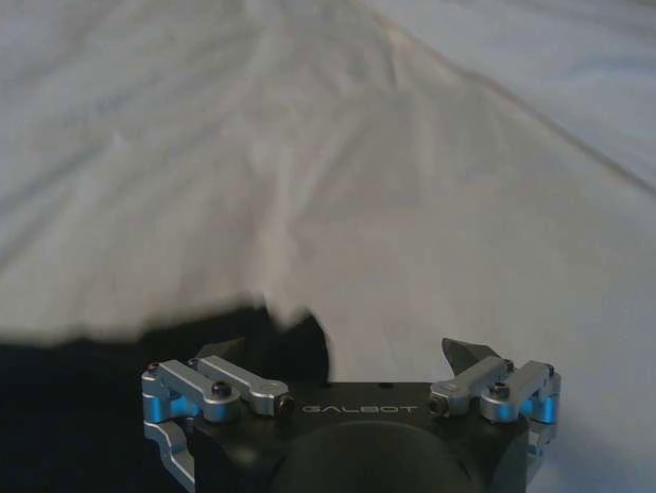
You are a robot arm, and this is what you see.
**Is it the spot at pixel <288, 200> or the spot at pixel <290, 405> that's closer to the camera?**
the spot at pixel <290, 405>

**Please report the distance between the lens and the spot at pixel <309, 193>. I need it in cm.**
approximately 34.1 cm

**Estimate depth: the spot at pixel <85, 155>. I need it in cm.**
approximately 39.9 cm

